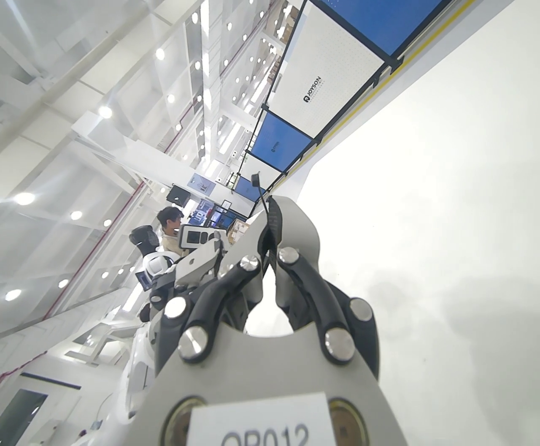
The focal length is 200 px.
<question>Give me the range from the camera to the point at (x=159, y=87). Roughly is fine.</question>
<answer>It's 455 cm away.</answer>
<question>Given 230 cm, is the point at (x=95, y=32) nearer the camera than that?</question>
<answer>No</answer>
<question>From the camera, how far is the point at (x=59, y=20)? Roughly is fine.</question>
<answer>287 cm.</answer>
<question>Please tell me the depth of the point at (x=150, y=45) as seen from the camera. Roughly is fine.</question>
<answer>Estimated at 371 cm.</answer>
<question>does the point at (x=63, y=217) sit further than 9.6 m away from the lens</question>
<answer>No</answer>
